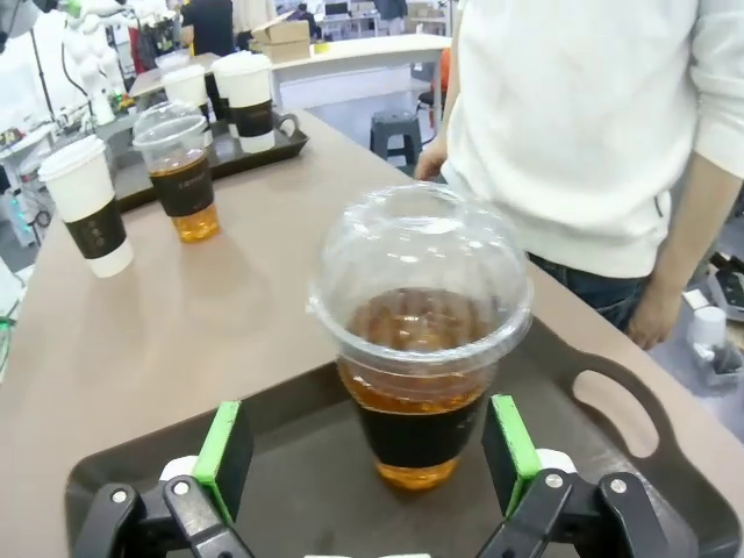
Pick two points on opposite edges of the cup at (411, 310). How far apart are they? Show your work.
Real span ≈ 10.8 cm
Opposite edges: (358, 414), (470, 199)
Apparent span = √((470 - 358)² + (414 - 199)²) = 242 px
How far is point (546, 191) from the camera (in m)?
0.466
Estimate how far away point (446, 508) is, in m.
0.237
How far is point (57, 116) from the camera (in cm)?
191.7
